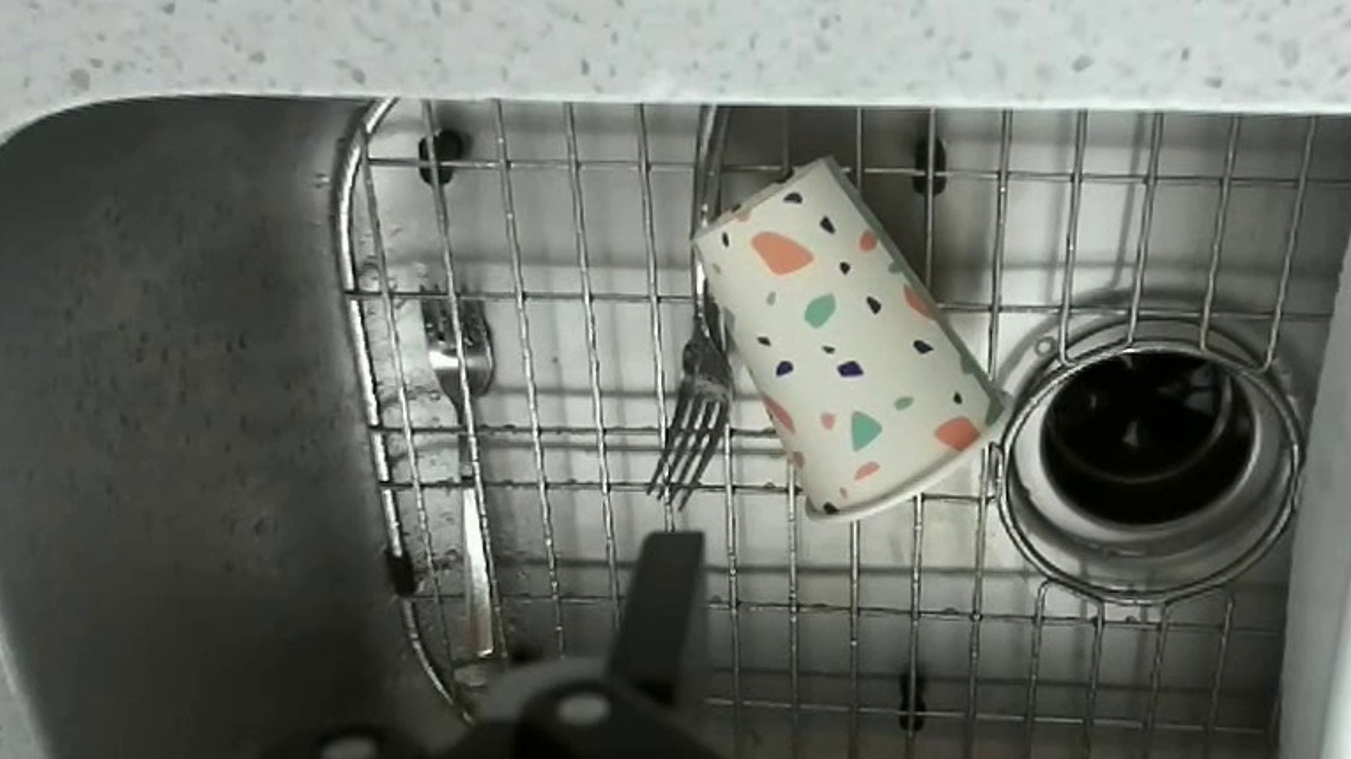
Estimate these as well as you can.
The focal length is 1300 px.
Q: How far is the sink at pixel (170,381) from me, looking through this camera? Measure in cm.
A: Roughly 44.2 centimeters
Q: Ignore everything else; how wide is the cup at pixel (849,345)? Measure in cm.
A: Roughly 6.9 centimeters
Q: So how far is the cup at pixel (849,345) from the sink at pixel (170,381)? Measure in cm.
A: Roughly 23.1 centimeters
